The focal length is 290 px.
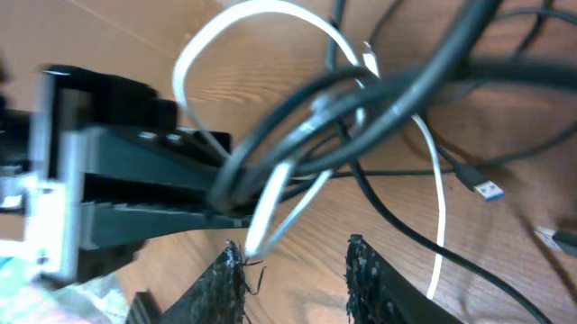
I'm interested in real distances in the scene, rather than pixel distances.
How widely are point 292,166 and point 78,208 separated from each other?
0.096m

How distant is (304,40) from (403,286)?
419 mm

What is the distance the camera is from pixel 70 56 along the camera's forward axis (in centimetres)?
70.4

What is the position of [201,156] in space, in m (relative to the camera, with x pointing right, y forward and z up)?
(-0.044, 0.155, 0.002)

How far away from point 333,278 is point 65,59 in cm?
79.8

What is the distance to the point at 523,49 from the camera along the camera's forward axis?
0.715 feet

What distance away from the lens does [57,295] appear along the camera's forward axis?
0.771 metres

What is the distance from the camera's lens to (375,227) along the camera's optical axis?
0.855ft

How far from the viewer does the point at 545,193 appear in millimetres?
184

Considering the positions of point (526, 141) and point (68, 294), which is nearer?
point (526, 141)

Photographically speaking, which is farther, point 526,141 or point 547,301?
point 526,141

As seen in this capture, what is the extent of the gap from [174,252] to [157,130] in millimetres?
428

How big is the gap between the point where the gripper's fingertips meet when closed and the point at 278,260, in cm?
25.1

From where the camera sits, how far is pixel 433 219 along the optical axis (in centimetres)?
22.8

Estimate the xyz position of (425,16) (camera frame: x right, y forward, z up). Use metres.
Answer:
(0.140, 0.289, 0.144)

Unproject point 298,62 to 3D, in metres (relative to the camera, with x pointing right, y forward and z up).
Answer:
(0.019, 0.421, 0.141)

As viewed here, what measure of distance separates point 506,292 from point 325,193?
169mm

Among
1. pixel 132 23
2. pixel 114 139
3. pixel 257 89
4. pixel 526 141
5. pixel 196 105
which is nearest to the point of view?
pixel 114 139

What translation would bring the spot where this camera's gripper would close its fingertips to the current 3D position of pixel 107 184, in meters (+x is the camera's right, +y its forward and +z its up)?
(-0.077, 0.031, 0.025)

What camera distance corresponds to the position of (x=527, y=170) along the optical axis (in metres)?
0.194

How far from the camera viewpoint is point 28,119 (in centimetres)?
14.7

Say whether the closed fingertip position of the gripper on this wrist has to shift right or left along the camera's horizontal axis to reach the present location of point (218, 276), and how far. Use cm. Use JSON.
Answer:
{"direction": "left", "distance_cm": 1.7}

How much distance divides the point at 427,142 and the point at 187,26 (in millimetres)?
830

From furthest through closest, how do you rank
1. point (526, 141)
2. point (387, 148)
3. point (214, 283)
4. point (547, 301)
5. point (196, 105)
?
point (196, 105)
point (387, 148)
point (526, 141)
point (547, 301)
point (214, 283)

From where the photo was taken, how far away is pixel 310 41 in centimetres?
41.7

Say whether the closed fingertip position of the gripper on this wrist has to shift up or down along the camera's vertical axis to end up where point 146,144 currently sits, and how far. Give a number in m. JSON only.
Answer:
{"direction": "up", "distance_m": 0.042}
